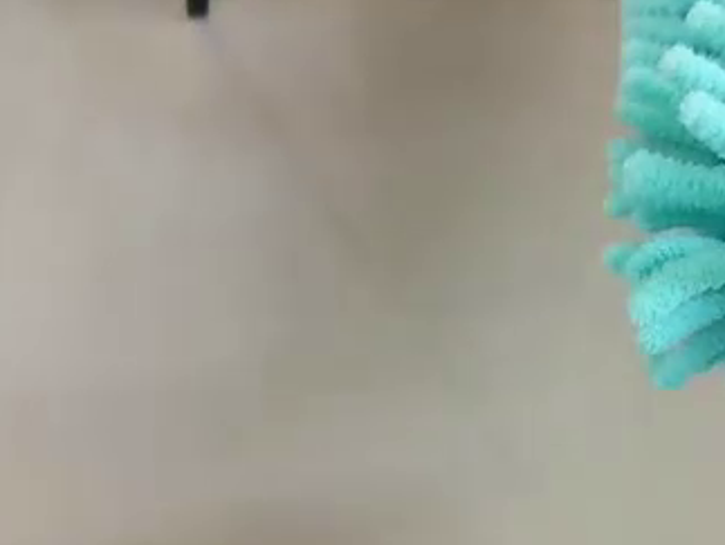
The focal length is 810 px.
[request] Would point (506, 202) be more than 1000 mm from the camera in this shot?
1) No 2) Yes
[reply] 1
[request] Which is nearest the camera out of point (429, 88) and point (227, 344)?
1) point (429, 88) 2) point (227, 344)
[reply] 2
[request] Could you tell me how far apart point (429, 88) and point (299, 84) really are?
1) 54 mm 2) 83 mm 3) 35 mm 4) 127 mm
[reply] 2
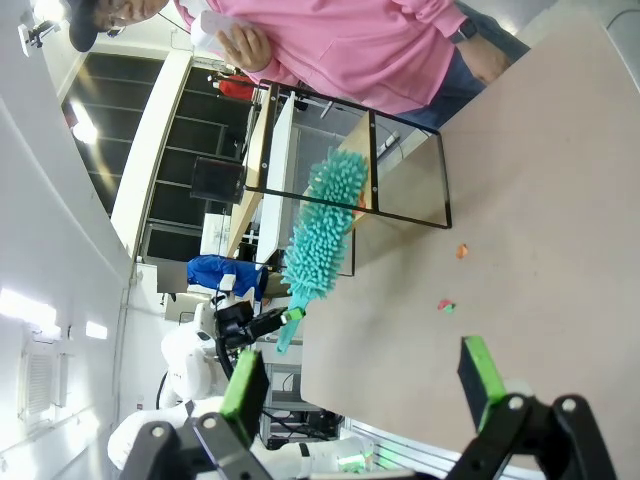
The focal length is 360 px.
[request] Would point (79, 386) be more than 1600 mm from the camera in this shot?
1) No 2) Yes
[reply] 2
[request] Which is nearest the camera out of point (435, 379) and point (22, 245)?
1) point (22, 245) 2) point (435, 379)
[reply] 2
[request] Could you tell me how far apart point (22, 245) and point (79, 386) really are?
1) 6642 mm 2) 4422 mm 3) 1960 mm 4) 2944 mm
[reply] 3
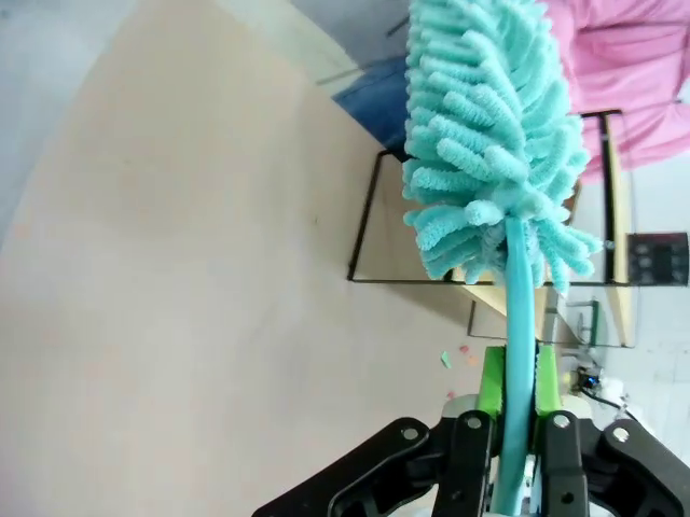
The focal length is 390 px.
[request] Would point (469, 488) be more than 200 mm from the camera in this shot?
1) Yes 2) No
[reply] 2
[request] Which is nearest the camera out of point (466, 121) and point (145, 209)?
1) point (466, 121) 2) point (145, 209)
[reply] 1
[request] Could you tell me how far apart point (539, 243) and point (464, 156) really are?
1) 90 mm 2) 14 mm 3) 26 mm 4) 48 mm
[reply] 4
